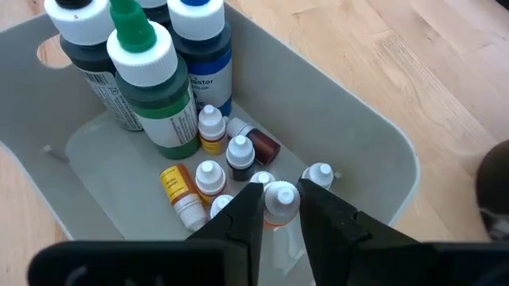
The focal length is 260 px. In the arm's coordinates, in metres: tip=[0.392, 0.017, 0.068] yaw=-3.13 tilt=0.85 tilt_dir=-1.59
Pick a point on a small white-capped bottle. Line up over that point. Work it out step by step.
Small white-capped bottle: pixel (280, 198)
Going straight down, the gripper lands at: (281, 186)
Error right in the image ≈ -0.002 m
Error up in the image ≈ -0.008 m
Image right, in the arm's axes = (cos(yaw), sin(yaw)) = (cos(-3.13), sin(-3.13)) = (-1.000, -0.012)
Image up, in the arm's axes = (-sin(yaw), cos(yaw)) = (0.012, -1.000)
Move = error right * image right + error up * image up = -0.002 * (-1.000, -0.012) + (-0.008) * (0.012, -1.000) = (0.002, 0.008) m
Goal = tip + move = (0.392, 0.017) + (0.002, 0.008) = (0.394, 0.025) m
Length of the move = sqrt(0.002^2 + 0.008^2) = 0.008 m
Lined up before the move (within 0.02 m)? 0.008 < 0.02, so yes
